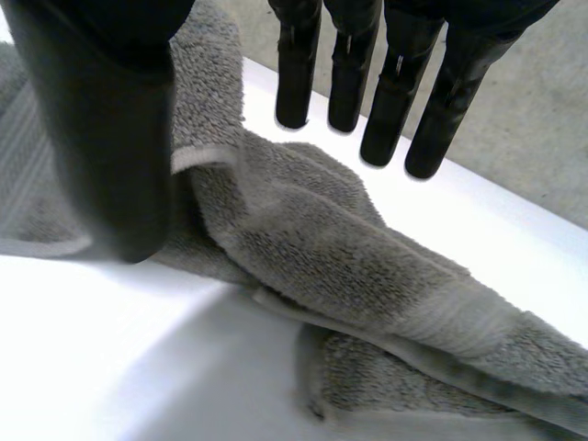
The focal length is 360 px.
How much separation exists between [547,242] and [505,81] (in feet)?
0.85

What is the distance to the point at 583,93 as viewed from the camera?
528mm

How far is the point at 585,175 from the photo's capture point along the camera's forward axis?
559 mm

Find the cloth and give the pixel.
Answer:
[367,266]

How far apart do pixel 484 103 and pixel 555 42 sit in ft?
0.39

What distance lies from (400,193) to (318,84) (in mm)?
324

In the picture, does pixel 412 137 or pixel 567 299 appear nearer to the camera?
pixel 567 299

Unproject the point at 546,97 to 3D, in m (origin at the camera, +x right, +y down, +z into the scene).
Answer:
(0.393, -0.184, 0.552)

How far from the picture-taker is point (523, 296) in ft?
1.43

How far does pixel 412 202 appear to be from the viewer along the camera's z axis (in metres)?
0.52

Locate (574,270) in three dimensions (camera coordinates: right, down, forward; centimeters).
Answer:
(39.1, 7.3, 49.3)

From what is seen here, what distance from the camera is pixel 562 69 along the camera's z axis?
0.53m

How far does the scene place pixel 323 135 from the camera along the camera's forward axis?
0.58 m

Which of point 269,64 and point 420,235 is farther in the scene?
point 269,64

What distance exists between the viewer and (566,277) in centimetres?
47.8

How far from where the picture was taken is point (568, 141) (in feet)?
1.83

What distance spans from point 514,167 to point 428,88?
0.646ft
